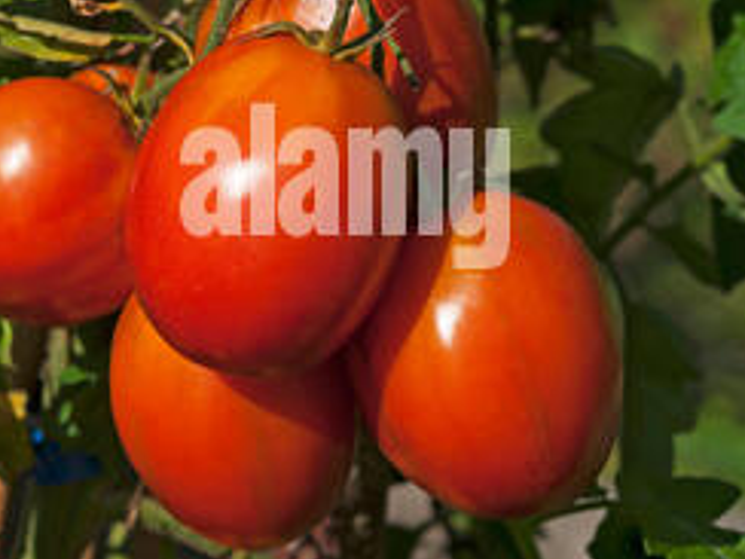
> What distance separates the ripe red tomato near (273, 261) from the camera in centimetres?
68.9
> What's the distance from my viewpoint to the tomato cluster near (276, 340) in centimetres?
69.6
> Tell me the distance between the camera and the point at (206, 206). Report lengths in centimetres.
68.8
> How far from the camera would you say the point at (190, 447) is in centimetres?
74.0
> Give me the range from the camera to the point at (224, 264). Report lengths in centimetres.
69.0
